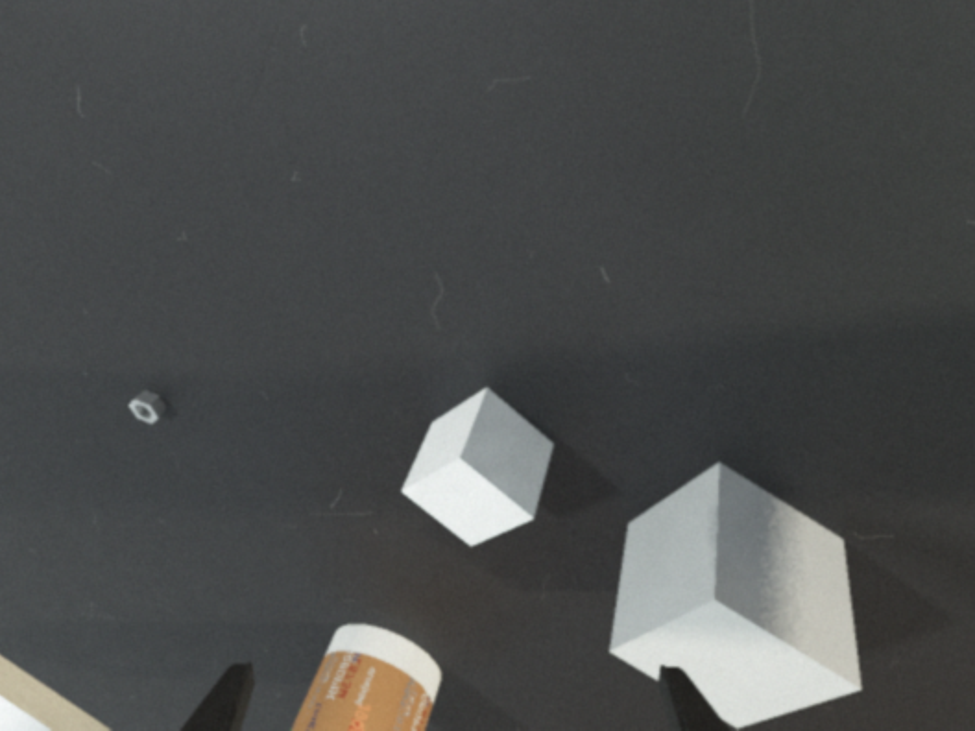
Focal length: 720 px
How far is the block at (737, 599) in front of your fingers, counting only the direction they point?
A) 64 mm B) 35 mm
A) 64 mm
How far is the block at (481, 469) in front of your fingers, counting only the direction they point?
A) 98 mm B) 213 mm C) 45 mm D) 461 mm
A) 98 mm
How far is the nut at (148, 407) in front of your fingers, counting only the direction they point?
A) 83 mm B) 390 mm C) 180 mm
C) 180 mm
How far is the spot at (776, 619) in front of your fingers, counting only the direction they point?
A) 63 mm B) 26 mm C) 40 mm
A) 63 mm
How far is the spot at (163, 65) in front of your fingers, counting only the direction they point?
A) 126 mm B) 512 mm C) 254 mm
A) 126 mm
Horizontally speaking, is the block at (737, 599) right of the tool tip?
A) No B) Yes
B) Yes
